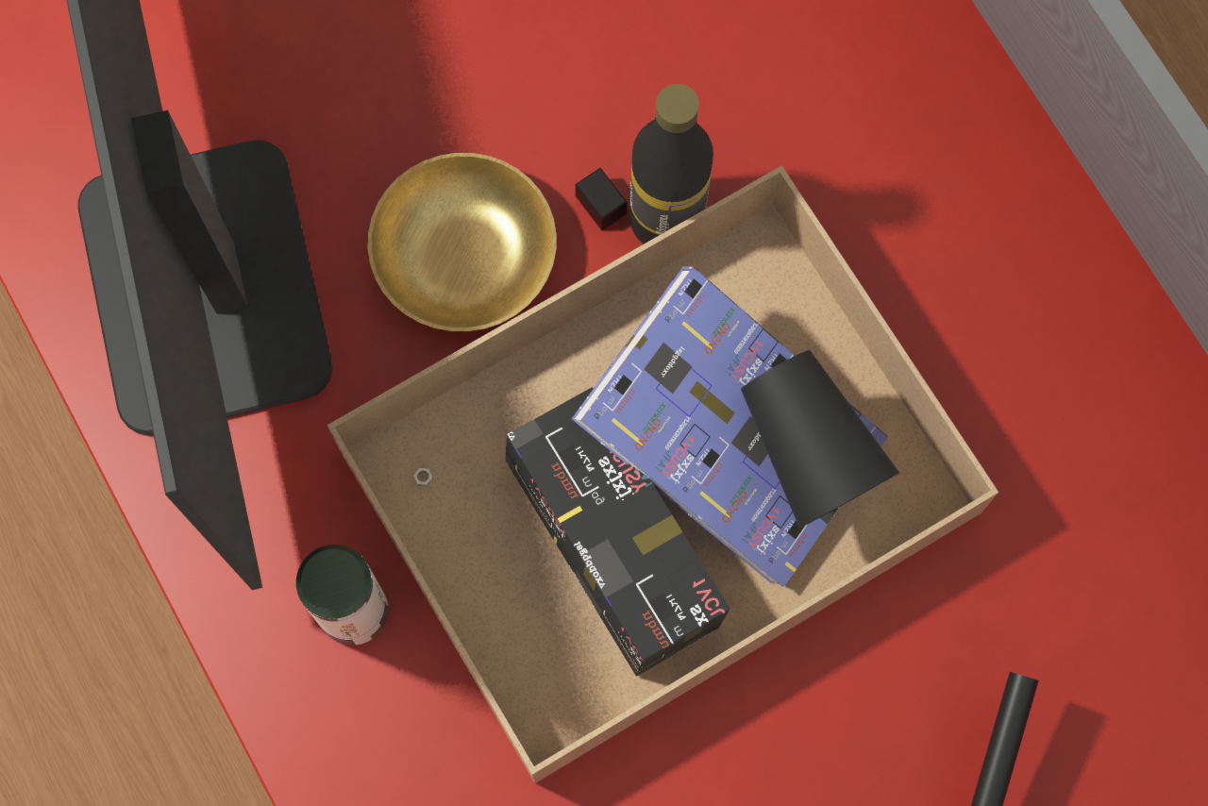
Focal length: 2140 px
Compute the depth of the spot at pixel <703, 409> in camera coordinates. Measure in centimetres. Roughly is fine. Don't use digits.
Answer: One hundred fifty-eight centimetres.
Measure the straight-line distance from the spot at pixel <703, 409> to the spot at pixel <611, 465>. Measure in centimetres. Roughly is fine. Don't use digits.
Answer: Eight centimetres.
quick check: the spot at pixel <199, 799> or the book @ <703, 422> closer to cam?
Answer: The book @ <703, 422>.
